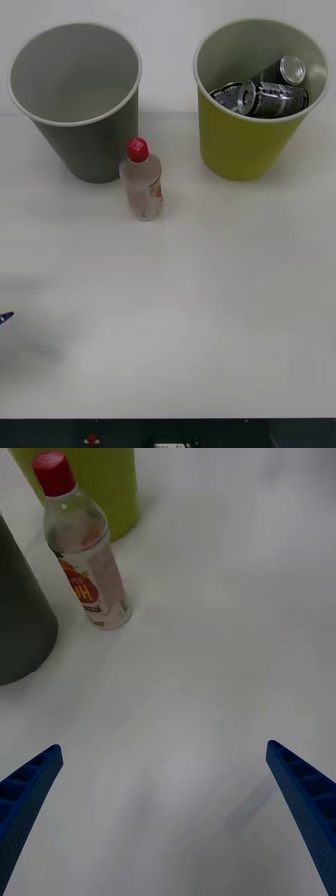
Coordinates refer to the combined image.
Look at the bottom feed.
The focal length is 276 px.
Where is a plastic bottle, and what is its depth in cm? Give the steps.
Pixel: (84, 550)
Opposite edges: (50, 549), (108, 534)
Size in pixels = sqrt((108 - 50)^2 + (549 - 534)^2) = 60 px
Actual size ≈ 6.3 cm
Depth = focal length * actual size / size in pixels = 276 * 6.3 / 60 = 29.0 cm
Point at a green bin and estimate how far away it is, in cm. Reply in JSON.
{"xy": [98, 483], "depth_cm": 39.1}
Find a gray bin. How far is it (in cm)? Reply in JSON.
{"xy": [19, 619], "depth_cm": 32.0}
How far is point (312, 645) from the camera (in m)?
0.37
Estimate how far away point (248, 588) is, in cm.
41.5
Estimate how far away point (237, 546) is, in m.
0.45
